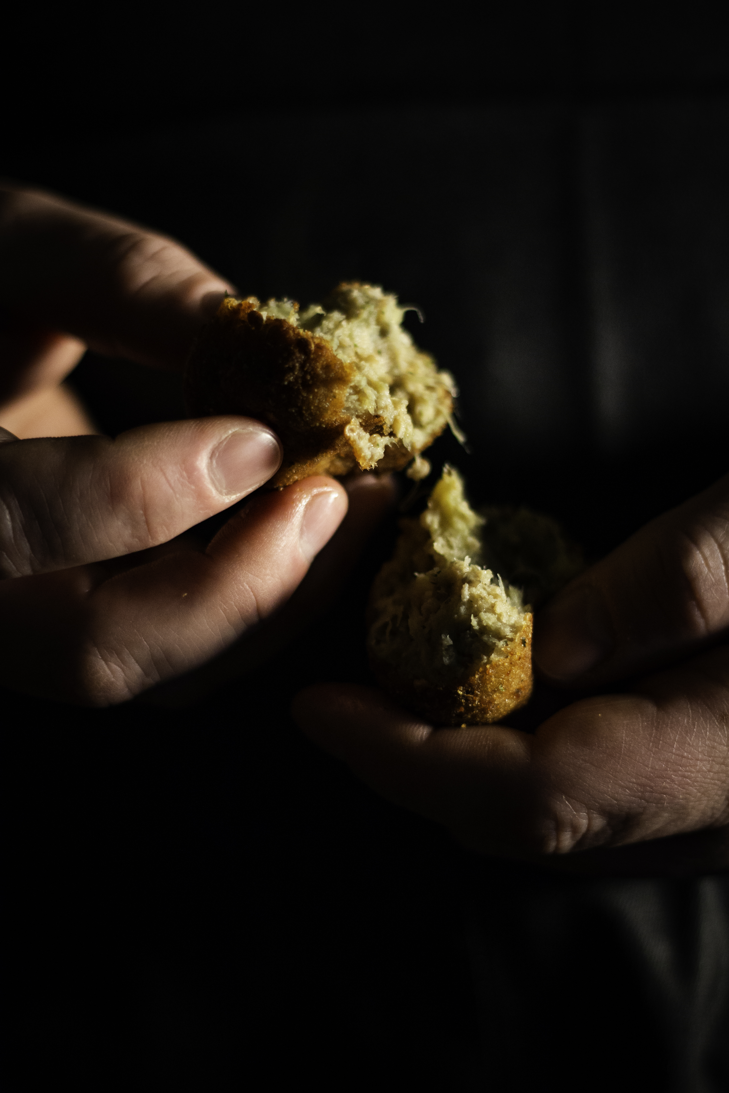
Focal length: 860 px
How far into the scene is the torn fried ball half at pixel x=325, y=380, counting from the camera? Measure in centimetres. Roughly is fine.
=> Around 15 centimetres.
what depth is the spot at pixel x=451, y=635 at
Measure in centimetres. Roughly is fine.
=> Around 17 centimetres.
Work out how far the spot at pixel x=508, y=789 is from the camera's viewpoint. Measure in centimetres. Roughly is fine.
=> Around 17 centimetres.
At what distance from the camera does the spot at pixel x=680, y=712 appear? Measure in centimetres. Roughly is fine.
=> Around 17 centimetres.
I need the actual distance from the spot at pixel x=458, y=722 to the torn fried ball half at pixel x=325, y=380, not the on-screen one. Measure in centimetres. Roughly is fine.
=> Around 7 centimetres.
If I drew a straight line from the spot at pixel x=451, y=635 to the spot at pixel x=680, y=712, how long would it be? Measure in centimetres. Roughly is fine.
=> Around 5 centimetres.
Camera-to-spot at pixel x=458, y=722 range? Measure in centimetres. Roughly is fine.
=> Around 18 centimetres.
